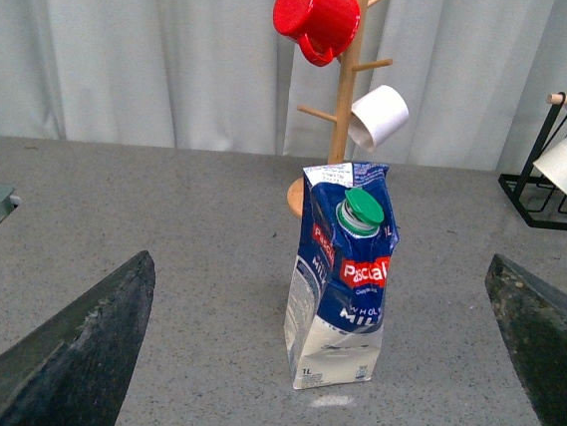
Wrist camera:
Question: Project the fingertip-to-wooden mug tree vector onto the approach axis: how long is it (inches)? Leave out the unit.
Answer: 16

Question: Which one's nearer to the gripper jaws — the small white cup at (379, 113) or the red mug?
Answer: red mug

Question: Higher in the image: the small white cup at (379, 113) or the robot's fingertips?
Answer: the small white cup at (379, 113)

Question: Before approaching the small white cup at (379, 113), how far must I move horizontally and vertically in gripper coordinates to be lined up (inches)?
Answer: 5 to the right and 4 down

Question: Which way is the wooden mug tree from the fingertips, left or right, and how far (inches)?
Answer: 3 to the right

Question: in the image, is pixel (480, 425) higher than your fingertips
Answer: no

